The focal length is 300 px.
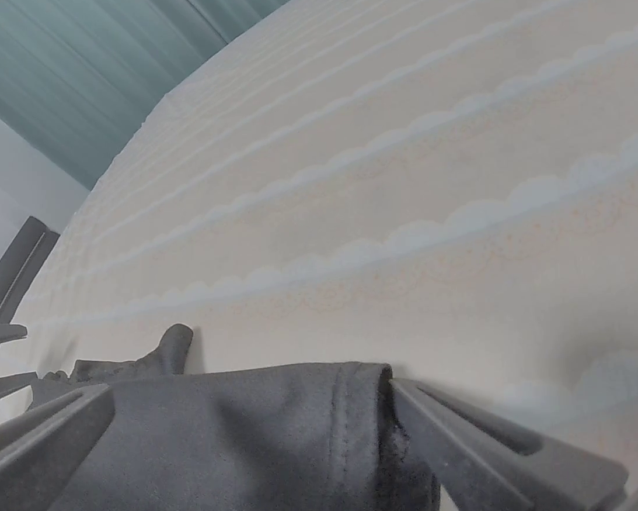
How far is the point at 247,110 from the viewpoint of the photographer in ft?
1.149

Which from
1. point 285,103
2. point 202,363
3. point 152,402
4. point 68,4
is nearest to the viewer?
point 152,402

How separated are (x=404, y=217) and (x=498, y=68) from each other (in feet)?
0.416

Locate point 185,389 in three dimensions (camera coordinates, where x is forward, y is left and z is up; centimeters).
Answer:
(12.3, 5.8, -6.3)

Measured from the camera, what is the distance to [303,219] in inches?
7.26

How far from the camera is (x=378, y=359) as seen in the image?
0.117 metres

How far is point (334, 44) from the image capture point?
334mm

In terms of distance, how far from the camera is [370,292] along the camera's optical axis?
135 mm

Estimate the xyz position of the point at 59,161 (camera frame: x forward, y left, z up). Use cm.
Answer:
(164.7, 189.6, 70.1)

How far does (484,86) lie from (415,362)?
16.4 centimetres

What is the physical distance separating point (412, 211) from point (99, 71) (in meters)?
1.881

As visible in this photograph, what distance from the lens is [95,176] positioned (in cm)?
179.4

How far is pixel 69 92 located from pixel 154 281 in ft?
6.330

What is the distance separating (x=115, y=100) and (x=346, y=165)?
1848 mm

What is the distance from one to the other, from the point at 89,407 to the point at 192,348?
0.105m

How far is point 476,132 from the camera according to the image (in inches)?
6.00

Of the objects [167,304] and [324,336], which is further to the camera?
[167,304]

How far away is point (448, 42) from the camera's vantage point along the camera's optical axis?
21.1 cm

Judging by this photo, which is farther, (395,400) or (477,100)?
(477,100)

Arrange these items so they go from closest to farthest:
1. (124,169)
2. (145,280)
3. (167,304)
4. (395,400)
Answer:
1. (395,400)
2. (167,304)
3. (145,280)
4. (124,169)

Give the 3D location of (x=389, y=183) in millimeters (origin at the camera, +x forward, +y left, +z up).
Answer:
(165, -39, 38)

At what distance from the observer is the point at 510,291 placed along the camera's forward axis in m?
0.106

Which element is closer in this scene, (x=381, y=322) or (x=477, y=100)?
(x=381, y=322)
